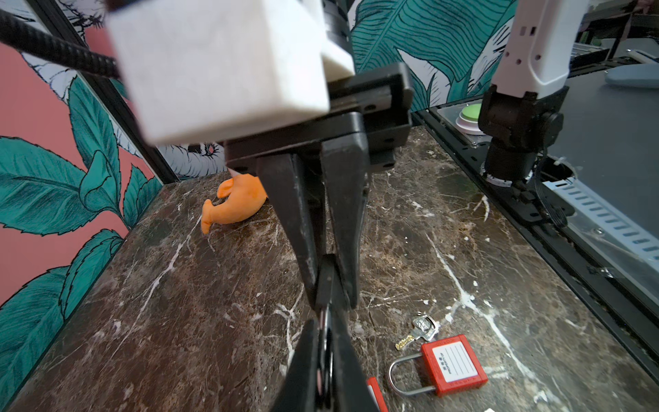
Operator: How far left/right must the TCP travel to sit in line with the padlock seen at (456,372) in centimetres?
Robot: right 12.8 cm
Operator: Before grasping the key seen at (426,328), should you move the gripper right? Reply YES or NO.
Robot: YES
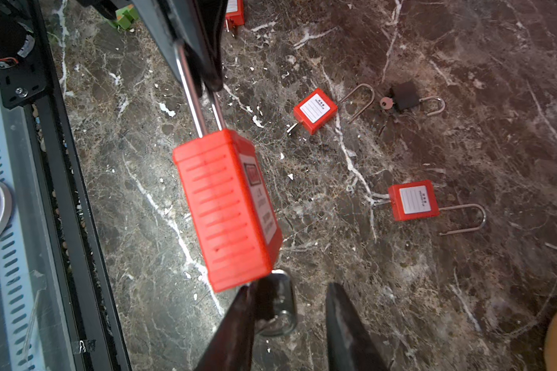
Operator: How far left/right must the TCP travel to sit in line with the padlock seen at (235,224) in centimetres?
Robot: left 1.5 cm
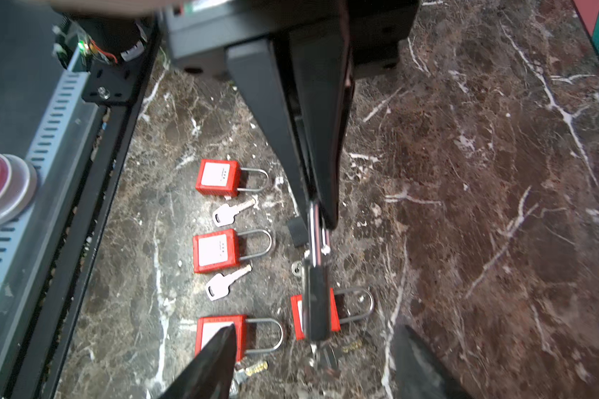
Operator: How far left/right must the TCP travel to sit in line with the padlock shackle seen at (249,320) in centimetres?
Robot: left 6.4 cm
